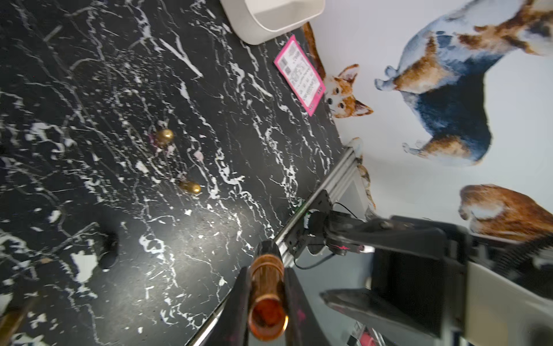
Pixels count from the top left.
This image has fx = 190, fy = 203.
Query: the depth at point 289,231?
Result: 49.9 centimetres.
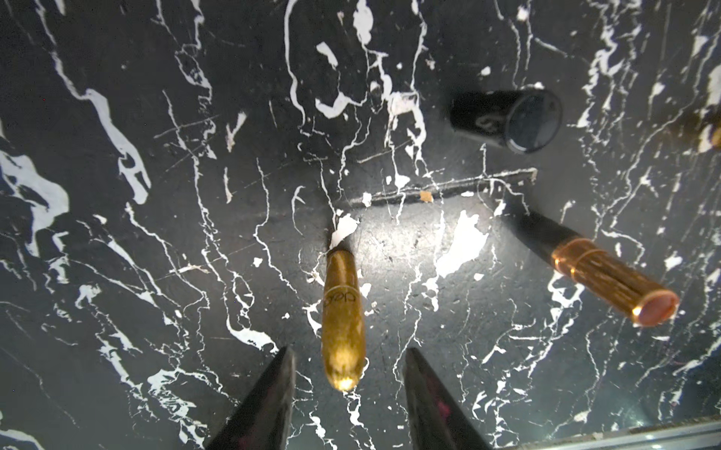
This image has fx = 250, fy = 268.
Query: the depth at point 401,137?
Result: 13.0 centimetres.
